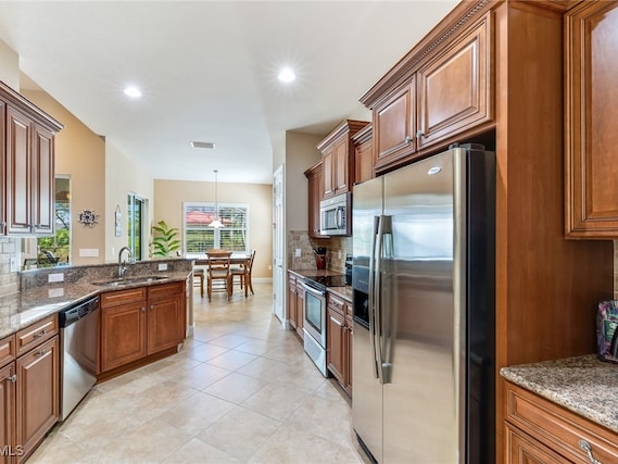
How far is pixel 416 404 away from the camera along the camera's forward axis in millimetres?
1500

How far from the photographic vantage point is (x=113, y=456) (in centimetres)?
190

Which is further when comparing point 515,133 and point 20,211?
point 20,211

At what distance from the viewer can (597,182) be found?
1266 millimetres

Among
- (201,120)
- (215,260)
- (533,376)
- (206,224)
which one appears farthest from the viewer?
(206,224)

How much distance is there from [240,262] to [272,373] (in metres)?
4.27

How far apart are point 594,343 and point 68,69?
422cm

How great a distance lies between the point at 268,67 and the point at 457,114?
1.94 m

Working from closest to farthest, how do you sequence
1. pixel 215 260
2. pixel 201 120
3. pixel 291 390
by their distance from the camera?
pixel 291 390 < pixel 201 120 < pixel 215 260

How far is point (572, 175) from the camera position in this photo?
1334mm

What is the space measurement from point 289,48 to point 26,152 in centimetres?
217

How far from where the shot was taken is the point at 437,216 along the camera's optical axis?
138 centimetres

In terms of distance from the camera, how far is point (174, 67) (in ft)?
9.15

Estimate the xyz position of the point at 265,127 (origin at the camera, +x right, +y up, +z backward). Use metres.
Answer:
(-0.63, 1.49, -4.43)

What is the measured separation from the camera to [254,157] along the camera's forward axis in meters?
6.14

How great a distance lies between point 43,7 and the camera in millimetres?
2000

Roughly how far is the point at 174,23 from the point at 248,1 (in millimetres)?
603

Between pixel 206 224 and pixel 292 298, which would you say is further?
pixel 206 224

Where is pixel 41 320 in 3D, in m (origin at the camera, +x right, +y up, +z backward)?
(-1.68, -0.55, -1.89)

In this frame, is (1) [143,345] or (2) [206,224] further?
(2) [206,224]

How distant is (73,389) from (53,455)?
503mm

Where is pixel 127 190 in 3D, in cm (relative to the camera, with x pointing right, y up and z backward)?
(-363, 82, -606)

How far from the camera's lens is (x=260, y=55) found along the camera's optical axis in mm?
2612
